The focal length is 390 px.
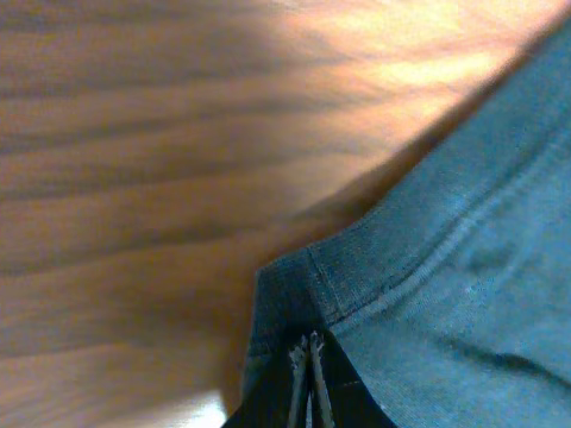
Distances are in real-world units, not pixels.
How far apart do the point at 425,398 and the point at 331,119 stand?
87 millimetres

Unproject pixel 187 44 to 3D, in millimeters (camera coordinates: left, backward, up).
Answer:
(21, -85, 37)

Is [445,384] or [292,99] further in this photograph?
[445,384]

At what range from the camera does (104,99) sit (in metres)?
0.083

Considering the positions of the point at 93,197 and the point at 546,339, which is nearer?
the point at 93,197

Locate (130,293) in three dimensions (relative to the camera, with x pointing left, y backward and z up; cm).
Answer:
(3.5, -8.9, -1.8)

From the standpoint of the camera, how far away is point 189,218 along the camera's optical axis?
90 millimetres

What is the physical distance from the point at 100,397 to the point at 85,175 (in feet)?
0.166

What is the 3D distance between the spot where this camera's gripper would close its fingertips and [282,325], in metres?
0.008

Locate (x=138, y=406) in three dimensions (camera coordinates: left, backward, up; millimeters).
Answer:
(34, -92, -45)

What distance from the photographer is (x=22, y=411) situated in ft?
0.284

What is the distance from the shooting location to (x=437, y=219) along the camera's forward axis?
0.104m

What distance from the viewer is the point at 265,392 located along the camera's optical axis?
64mm

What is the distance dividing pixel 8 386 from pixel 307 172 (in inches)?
3.17

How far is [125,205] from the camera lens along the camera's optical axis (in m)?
0.086

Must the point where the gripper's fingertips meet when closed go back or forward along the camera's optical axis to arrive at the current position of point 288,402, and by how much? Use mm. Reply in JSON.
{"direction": "back", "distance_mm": 32}

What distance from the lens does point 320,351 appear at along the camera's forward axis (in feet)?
0.267

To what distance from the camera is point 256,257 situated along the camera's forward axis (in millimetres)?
94

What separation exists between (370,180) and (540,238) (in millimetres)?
61

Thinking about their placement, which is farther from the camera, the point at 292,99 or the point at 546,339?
the point at 546,339

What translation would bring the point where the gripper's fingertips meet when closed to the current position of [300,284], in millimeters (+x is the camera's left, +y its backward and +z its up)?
(1, -3, 16)

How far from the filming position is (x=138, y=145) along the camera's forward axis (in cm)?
8.5

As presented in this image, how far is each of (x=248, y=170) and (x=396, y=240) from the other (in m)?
0.044

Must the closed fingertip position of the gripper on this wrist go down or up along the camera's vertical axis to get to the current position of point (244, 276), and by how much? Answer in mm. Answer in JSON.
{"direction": "up", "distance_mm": 19}
